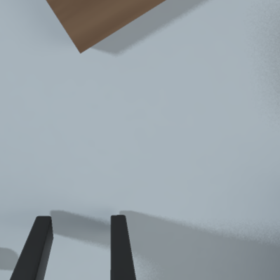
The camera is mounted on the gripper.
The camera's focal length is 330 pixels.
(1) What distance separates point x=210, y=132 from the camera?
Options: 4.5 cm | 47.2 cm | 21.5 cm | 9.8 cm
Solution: 9.8 cm
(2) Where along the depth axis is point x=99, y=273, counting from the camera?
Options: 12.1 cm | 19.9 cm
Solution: 12.1 cm
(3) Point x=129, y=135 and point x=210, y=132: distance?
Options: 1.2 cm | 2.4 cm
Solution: 2.4 cm
